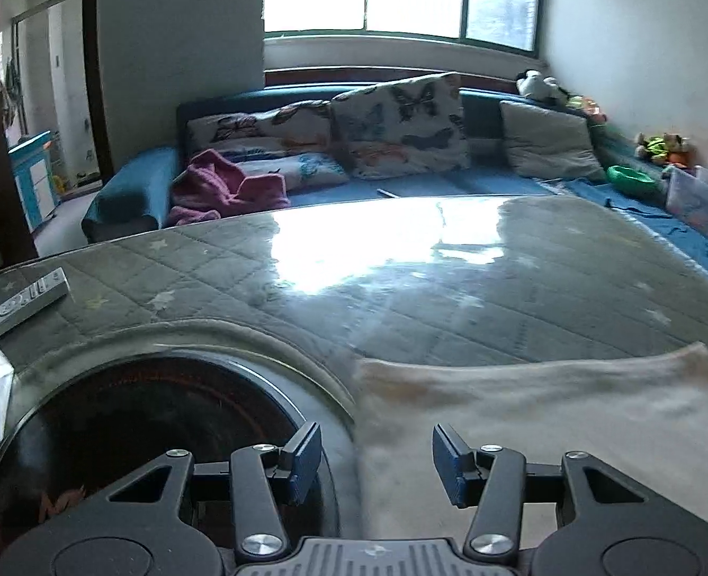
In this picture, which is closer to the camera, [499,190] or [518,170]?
[499,190]

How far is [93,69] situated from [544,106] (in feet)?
7.48

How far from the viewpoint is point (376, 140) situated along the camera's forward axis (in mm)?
1630

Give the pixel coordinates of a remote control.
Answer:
(26, 303)

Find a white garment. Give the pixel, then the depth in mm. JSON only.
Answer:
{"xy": [561, 430], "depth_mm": 187}

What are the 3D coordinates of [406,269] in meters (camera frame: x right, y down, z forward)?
(0.045, -0.016, 0.333)

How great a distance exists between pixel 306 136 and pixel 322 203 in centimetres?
40.9

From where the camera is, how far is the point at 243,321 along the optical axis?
0.905 ft

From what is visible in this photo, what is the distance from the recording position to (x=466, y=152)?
5.754ft

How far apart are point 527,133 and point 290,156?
47.56 inches

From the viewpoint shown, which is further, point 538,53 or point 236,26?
point 538,53

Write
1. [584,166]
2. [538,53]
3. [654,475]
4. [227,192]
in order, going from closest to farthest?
[654,475] → [227,192] → [584,166] → [538,53]

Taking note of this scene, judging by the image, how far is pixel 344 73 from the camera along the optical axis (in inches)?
75.54

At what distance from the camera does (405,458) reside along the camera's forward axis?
17.9 centimetres

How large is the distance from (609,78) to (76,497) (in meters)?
2.88

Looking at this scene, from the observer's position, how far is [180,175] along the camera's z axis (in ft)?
4.21

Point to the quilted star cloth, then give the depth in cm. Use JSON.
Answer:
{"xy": [428, 292], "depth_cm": 30.7}

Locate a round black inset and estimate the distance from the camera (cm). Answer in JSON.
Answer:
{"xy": [153, 441], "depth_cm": 18.9}

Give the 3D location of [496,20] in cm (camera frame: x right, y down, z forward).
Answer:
(99.0, -201.8, 224.7)

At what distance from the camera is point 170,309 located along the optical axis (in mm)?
290

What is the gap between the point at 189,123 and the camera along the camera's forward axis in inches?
57.15
